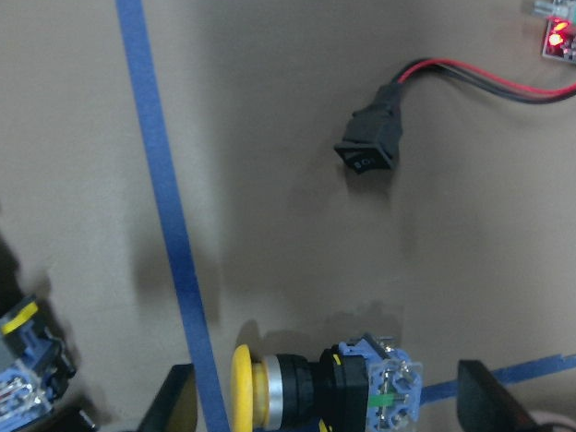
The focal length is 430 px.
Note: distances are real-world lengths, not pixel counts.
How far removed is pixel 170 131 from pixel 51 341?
102 millimetres

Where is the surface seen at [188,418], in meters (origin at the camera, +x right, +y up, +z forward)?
(-0.032, -0.066, 0.138)

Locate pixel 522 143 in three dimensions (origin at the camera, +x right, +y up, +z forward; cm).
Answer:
(11.2, 3.5, 20.3)

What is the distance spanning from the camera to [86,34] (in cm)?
17.2

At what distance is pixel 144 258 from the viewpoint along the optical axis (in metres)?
0.185

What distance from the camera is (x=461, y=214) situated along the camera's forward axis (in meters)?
0.203

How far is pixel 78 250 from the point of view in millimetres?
181

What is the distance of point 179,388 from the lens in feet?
0.425

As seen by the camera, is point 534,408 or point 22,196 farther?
point 534,408

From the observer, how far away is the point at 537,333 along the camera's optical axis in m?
0.217

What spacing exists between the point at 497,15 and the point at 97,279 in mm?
215

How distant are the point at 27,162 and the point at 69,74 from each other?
1.57 inches

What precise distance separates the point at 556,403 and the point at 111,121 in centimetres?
26.1

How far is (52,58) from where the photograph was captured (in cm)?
17.1

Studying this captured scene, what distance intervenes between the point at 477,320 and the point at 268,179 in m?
0.125

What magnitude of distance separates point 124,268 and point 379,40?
150 mm

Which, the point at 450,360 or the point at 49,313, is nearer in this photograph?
the point at 49,313

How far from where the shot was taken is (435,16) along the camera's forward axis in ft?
0.628

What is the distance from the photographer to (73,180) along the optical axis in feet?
0.581

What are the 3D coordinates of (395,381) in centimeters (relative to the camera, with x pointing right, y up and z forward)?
(4.9, -7.5, 19.4)

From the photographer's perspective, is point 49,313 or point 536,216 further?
point 536,216
